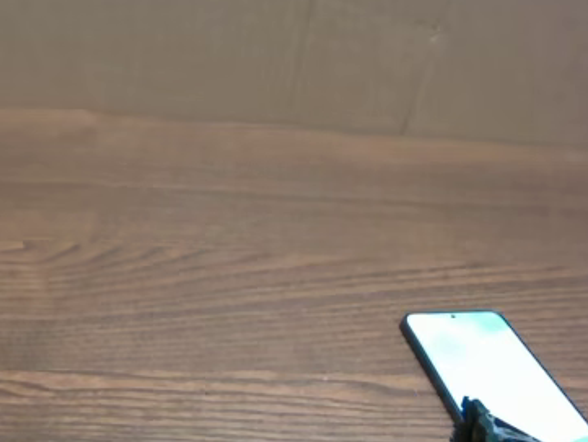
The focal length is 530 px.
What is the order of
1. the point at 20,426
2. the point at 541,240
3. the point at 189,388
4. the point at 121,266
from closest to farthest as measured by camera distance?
the point at 20,426
the point at 189,388
the point at 121,266
the point at 541,240

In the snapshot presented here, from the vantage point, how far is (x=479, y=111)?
69.1 cm

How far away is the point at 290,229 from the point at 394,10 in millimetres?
297

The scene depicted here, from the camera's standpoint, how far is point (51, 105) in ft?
1.854

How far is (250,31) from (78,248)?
32.1cm

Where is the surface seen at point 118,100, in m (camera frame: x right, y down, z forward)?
(-0.199, -0.137, 0.581)

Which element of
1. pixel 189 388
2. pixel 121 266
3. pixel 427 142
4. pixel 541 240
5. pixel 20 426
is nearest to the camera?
pixel 20 426

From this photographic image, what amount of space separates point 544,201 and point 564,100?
0.187 meters

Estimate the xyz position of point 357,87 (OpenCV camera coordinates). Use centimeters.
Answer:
(7.0, -15.4, 63.9)

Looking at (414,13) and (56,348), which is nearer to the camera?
(56,348)

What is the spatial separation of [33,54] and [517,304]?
1.686 feet

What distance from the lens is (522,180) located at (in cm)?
62.4

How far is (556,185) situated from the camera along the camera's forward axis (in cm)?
63.1

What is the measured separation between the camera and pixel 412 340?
0.360 meters

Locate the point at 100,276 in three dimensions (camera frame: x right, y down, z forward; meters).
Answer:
(-0.135, 0.038, 0.351)

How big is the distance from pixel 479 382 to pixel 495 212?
0.813 feet

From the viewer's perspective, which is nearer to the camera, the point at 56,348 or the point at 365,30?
the point at 56,348

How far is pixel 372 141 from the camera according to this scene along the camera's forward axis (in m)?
0.644

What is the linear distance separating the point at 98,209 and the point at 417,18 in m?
0.407

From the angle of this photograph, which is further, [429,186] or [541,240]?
[429,186]

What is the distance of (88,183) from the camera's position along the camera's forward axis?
448mm

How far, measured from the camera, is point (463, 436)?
0.102 m

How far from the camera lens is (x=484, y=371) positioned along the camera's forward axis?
0.348 metres
